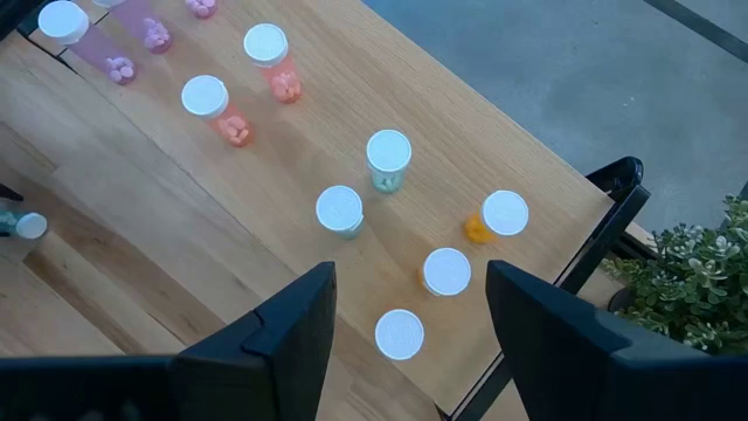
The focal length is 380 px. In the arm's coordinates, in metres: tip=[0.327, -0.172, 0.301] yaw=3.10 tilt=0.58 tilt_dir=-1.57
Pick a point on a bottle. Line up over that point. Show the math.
Bottle: pixel (66, 25)
Going straight down, the gripper lands at: (402, 288)
Error right in the picture ≈ -0.211 m
Error up in the picture ≈ 0.158 m
Picture right, in the arm's axes = (cos(yaw), sin(yaw)) = (cos(3.10), sin(3.10)) = (-0.999, 0.042)
Picture up, in the arm's axes = (-sin(yaw), cos(yaw)) = (-0.042, -0.999)
Move = error right × picture right + error up × picture up = -0.211 × (-0.999, 0.042) + 0.158 × (-0.042, -0.999) = (0.204, -0.167) m
Goal = tip + move = (0.327, -0.172) + (0.204, -0.167) = (0.531, -0.339) m
Distance to move = √(0.204² + (-0.167)²) = 0.264 m
Lined up already (within 0.02 m)? 0.264 ≥ 0.02, so no
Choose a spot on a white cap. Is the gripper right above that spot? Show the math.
White cap: pixel (399, 332)
Going straight down, the gripper lands at: (402, 288)
Error right in the picture ≈ -0.003 m
Error up in the picture ≈ -0.024 m
Picture right, in the arm's axes = (cos(yaw), sin(yaw)) = (cos(3.10), sin(3.10)) = (-0.999, 0.042)
Picture up, in the arm's axes = (-sin(yaw), cos(yaw)) = (-0.042, -0.999)
Move = error right × picture right + error up × picture up = -0.003 × (-0.999, 0.042) + (-0.024) × (-0.042, -0.999) = (0.004, 0.024) m
Goal = tip + move = (0.327, -0.172) + (0.004, 0.024) = (0.331, -0.148) m
Distance to move = √(0.004² + 0.024²) = 0.024 m
Lined up (within 0.02 m)? 0.024 ≥ 0.02, so no
